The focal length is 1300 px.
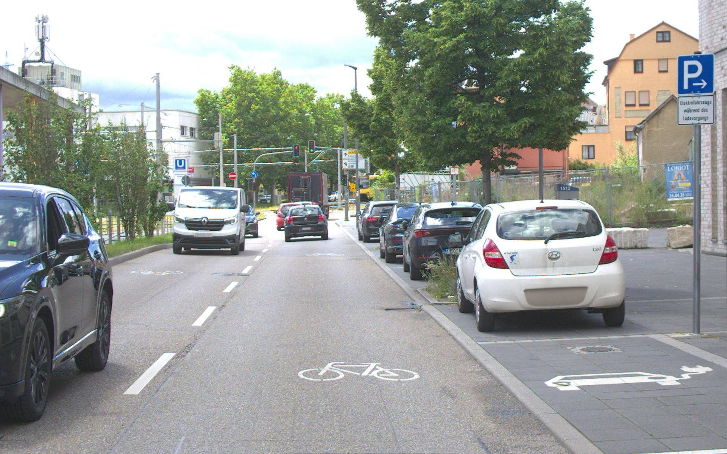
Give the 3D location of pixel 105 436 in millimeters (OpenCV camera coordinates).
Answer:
(-1710, 1421, 8687)

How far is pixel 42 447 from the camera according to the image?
8.16 m

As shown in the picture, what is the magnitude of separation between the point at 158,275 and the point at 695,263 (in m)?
10.7

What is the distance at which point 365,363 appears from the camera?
1258 centimetres

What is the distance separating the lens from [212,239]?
119 feet

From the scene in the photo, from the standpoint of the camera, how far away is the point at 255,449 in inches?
320

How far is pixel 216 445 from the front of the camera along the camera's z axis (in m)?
8.35

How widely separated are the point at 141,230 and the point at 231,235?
598 centimetres

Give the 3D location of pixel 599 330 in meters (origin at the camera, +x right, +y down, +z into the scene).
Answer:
(2.76, 1.24, 15.02)

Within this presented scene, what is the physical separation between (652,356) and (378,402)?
11.2 feet

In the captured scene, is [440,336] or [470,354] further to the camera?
[440,336]

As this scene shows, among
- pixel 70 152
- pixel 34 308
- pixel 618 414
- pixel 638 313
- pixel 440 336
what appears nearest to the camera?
pixel 34 308

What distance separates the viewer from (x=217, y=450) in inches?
316

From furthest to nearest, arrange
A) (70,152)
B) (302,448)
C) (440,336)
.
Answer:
(70,152)
(440,336)
(302,448)

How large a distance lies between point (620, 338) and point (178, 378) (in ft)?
16.8

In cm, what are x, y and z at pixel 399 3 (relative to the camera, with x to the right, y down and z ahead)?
(60, -338, 2019)

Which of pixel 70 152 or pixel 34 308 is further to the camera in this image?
pixel 70 152

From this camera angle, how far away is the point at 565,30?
1848 centimetres

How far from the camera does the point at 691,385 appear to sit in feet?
34.4

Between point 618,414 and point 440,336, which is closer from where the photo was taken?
point 618,414

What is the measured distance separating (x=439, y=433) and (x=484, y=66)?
1102 centimetres

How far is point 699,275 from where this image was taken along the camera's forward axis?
2276 cm

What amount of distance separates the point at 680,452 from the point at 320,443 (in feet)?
7.46
